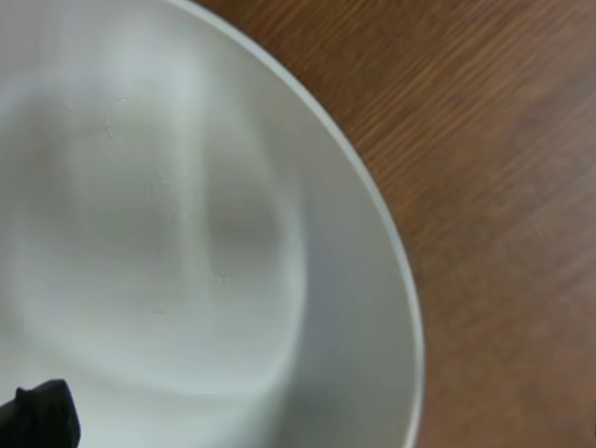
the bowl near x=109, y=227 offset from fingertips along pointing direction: 4 in
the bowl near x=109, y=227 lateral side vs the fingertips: left
